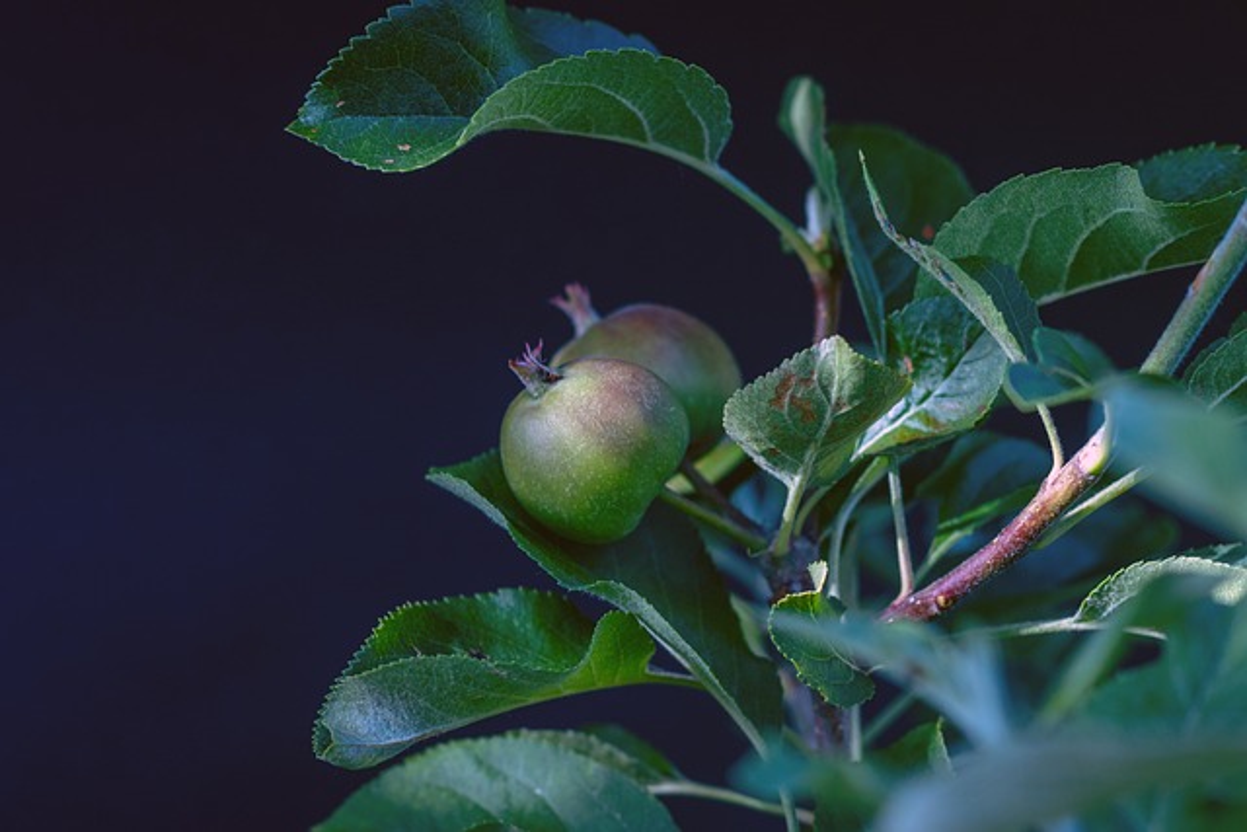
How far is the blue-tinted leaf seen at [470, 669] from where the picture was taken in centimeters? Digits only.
38.0
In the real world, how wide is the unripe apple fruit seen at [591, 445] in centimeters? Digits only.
3.2
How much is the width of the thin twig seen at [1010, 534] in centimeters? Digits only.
0.5
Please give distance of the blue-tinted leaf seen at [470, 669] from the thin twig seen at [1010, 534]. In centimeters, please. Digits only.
9.4
